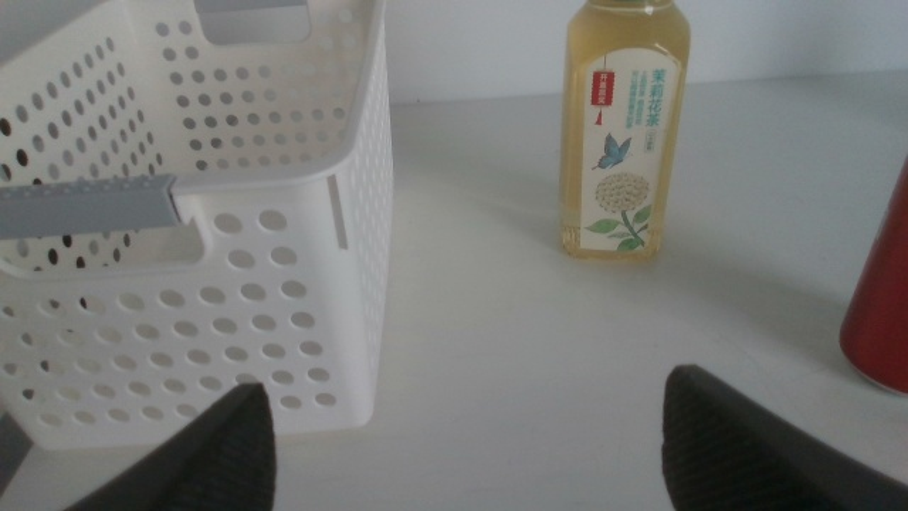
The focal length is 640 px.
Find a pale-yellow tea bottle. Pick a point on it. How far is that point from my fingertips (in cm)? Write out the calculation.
Where the fingertips would meet: at (481, 413), depth ≈ 11.9 cm
Pale-yellow tea bottle: at (626, 134), depth ≈ 32.9 cm
Forward = object depth - fingertip depth = 32.9 - 11.9 = 21.0 cm
Right of the fingertips ≈ 8.1 cm
Down from the fingertips ≈ -9.3 cm
Total distance = √(forward² + right² + down²) = √(21.0² + 8.1² + (-9.3)²) = 24.4 cm
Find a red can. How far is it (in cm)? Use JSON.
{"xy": [878, 305], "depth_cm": 27.9}
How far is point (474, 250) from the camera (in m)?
0.41
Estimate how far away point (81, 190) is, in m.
0.20
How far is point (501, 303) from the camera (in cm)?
36.8
